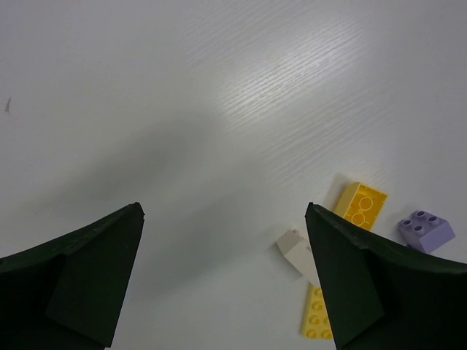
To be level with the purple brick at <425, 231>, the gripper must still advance 4.5 centimetres.
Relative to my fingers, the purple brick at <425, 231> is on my right.
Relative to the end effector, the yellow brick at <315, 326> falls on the right.
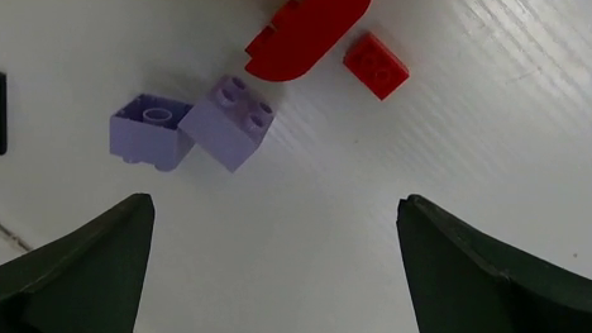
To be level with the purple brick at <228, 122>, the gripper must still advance 5.6 centimetres.
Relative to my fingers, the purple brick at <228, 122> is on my left.
